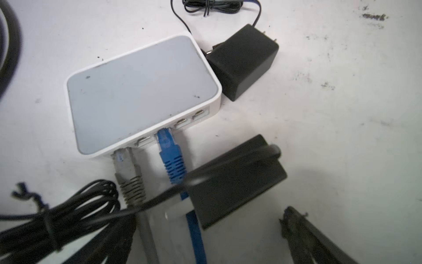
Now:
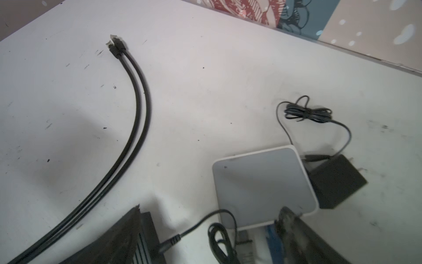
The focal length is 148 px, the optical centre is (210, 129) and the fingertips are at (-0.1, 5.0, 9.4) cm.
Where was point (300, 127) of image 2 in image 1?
[208, 23]
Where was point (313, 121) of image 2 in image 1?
[223, 13]
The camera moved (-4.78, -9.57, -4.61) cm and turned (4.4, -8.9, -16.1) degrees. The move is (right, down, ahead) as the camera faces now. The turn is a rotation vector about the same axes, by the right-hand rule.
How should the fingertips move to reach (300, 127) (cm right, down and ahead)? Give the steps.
In image 1: (208, 23)
Lens distortion: small
Corrected for the turn = (208, 23) rotated by (-4.4, 8.9, 16.1) degrees = (258, 43)
Parallax in y = 43 - 127 = -84 px
Pixels from centre = 43 - 129 = -86 px
Depth = (focal length × move down - pixels from centre × move ahead) / parallax = (148 × (-9.57) - (-86) × (-4.61)) / (-84) = (-1416.36 - 396.46) / (-84) = -1812.82 / (-84) = 21.6 cm
Right of the camera = (x - centre x) × depth / focal length = (300 - 210) × 21.6 / 148 = 13.1 cm
Down from the camera = (y - centre y) × depth / focal length = (127 - 129) × 21.6 / 148 = -0.3 cm
Offset = (right, down, depth) - fingertips = (13.1, -0.3, 21.6) - (-0.1, 5.0, 9.4) = (13.2, -5.3, 12.2) cm
Between the fingers? no
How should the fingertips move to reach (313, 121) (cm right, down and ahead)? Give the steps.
In image 1: (223, 13)
Lens distortion: small
Corrected for the turn = (223, 13) rotated by (-4.4, 8.9, 16.1) degrees = (275, 37)
Parallax in y = 37 - 121 = -84 px
Pixels from centre = 37 - 129 = -92 px
Depth = (focal length × move down - pixels from centre × move ahead) / parallax = (148 × (-9.57) - (-92) × (-4.61)) / (-84) = (-1416.36 - 424.12) / (-84) = -1840.48 / (-84) = 21.9 cm
Right of the camera ≈ 15.4 cm
Down from the camera ≈ -1.1 cm
Offset = (right, down, depth) - fingertips = (15.4, -1.1, 21.9) - (-0.1, 5.0, 9.4) = (15.5, -6.1, 12.5) cm
Between the fingers? no
